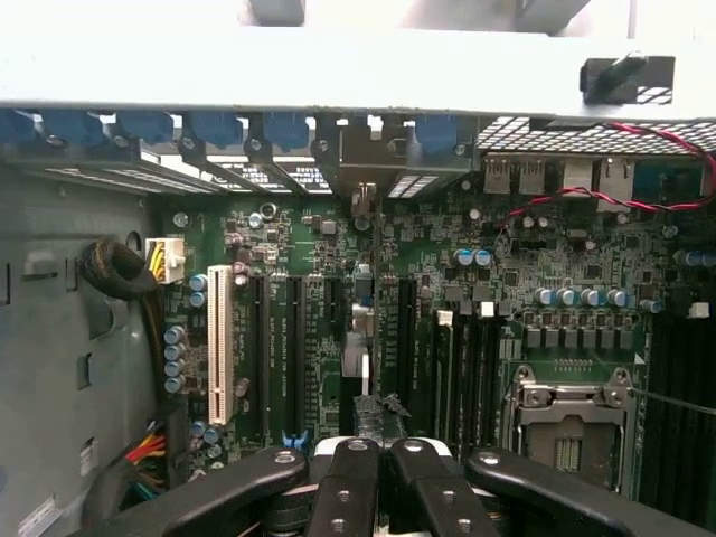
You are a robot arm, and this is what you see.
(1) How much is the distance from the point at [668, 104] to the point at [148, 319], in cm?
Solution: 24.0cm
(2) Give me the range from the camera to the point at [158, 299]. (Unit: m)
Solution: 0.239m
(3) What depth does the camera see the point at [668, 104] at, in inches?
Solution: 3.6in
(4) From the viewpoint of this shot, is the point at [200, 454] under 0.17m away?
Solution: no
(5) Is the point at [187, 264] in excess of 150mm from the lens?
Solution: yes
